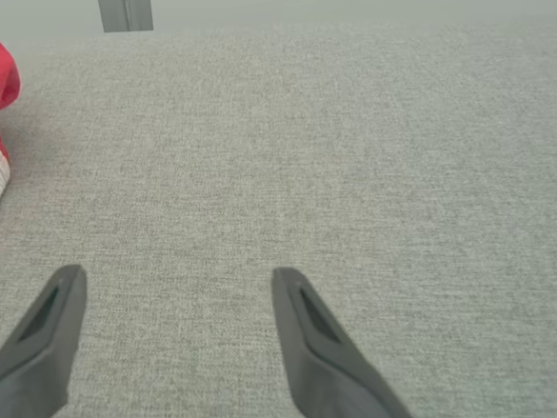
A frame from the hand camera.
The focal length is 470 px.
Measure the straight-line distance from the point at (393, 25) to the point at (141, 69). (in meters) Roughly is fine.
0.20 m
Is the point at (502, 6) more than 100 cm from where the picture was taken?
no
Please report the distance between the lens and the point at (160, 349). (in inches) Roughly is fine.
6 in
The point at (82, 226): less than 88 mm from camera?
no
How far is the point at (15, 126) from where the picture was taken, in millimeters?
251 mm
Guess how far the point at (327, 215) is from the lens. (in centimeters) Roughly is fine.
21 cm
